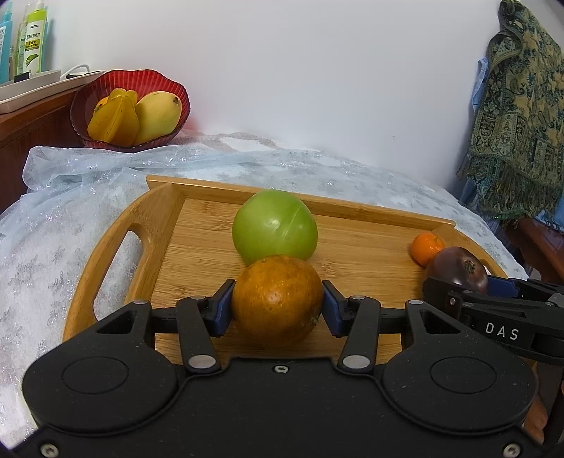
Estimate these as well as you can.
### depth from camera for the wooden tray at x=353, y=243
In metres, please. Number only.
0.251

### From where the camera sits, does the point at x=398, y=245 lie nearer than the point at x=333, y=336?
no

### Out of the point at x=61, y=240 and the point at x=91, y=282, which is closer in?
point at x=91, y=282

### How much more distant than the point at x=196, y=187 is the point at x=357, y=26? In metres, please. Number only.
0.184

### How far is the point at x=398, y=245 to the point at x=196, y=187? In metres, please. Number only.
0.219

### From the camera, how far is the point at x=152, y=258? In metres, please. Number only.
0.176

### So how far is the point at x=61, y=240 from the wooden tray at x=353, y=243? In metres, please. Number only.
0.282

